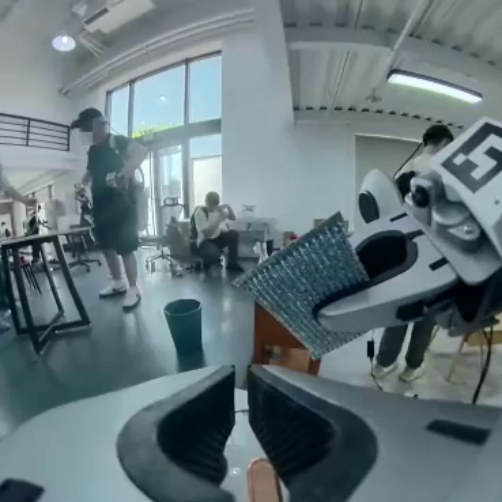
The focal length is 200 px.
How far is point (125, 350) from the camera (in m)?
1.267
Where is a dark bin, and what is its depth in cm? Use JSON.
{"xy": [182, 327], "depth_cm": 116.5}
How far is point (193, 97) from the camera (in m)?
3.964
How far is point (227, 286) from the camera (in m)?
2.578
